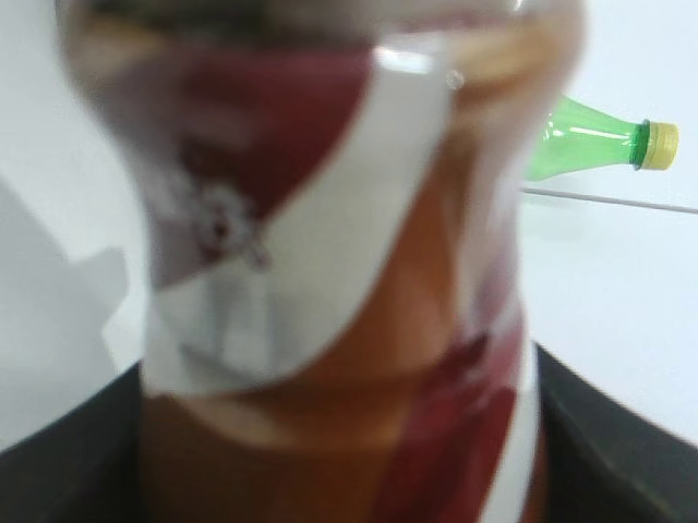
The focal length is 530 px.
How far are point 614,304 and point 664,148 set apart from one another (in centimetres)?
9.3

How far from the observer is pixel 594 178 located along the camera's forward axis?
0.261 m

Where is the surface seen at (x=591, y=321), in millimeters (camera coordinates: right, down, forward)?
(115, 39, 259)

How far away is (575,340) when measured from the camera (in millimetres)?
258

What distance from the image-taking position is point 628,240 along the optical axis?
263 millimetres

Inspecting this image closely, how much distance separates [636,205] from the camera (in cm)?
26.4

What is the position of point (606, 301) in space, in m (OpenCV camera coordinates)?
(0.123, 0.029, 0.260)

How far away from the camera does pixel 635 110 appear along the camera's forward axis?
26.9 cm

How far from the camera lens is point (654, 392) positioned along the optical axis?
24.7 centimetres

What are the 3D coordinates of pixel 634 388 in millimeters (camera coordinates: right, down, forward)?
(131, 68, 250)

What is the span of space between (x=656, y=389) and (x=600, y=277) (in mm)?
56

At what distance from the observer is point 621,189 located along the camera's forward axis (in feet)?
0.860

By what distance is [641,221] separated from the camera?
10.38 inches

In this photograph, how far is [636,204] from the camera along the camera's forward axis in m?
0.264

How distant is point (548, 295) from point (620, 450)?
202 millimetres
